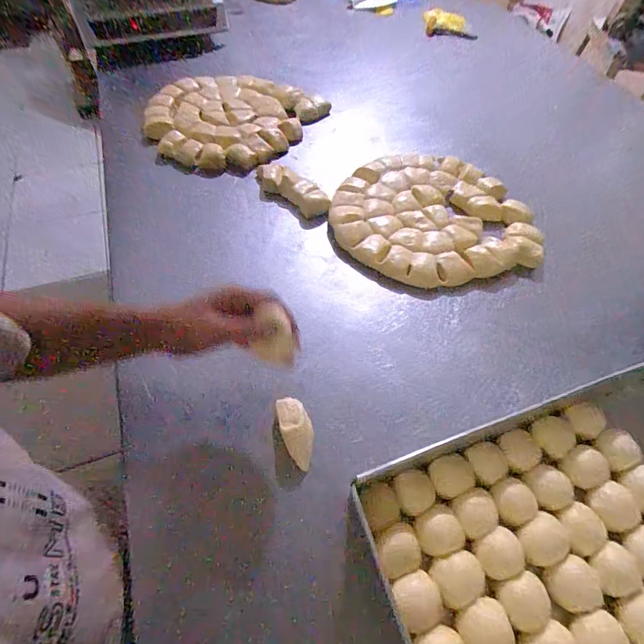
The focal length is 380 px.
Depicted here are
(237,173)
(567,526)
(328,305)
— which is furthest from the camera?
(237,173)

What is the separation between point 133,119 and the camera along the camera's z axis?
72.1cm

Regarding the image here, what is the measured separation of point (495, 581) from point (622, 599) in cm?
11.0

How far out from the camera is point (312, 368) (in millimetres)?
464

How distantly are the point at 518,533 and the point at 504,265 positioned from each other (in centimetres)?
35.2

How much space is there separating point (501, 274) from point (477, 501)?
0.33 m

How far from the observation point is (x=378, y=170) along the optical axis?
2.150 feet

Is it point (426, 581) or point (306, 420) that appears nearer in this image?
point (426, 581)

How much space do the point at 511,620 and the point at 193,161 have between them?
0.76m

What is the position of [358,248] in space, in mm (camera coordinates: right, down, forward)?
(54, -106, 553)

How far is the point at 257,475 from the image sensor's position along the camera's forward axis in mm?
388

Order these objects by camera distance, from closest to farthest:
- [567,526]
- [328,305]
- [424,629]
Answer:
[424,629] < [567,526] < [328,305]

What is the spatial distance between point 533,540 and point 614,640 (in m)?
0.09

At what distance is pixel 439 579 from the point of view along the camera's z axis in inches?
13.09

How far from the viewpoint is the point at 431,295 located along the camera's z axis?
52.9 centimetres

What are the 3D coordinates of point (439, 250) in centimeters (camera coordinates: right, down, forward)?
(16.8, -10.3, 54.8)

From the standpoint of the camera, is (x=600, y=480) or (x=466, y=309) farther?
(x=466, y=309)

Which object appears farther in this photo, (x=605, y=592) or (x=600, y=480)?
(x=600, y=480)

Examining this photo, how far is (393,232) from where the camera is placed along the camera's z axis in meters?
0.57

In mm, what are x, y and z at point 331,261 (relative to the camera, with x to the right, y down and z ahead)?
(14, -88, 559)

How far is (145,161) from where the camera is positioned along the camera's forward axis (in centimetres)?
68.5

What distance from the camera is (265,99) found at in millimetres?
753

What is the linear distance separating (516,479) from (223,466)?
29.4 cm
